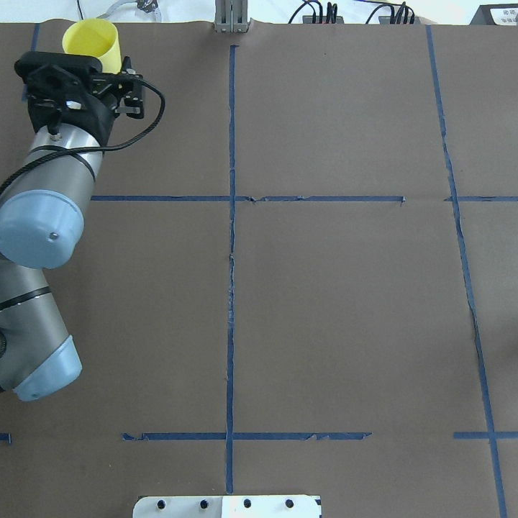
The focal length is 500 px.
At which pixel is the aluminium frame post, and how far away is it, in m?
(231, 16), 0.992 m
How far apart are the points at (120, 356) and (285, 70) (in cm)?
62.7
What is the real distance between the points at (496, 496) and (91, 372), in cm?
63.1
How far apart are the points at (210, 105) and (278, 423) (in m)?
0.594
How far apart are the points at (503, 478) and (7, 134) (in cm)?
101.1
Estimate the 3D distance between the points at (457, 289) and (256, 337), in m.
0.347
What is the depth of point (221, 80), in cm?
98.8
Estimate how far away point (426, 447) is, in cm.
75.5
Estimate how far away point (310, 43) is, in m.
1.024
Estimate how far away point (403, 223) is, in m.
0.886
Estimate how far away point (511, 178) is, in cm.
91.3
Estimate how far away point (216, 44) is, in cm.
102.1
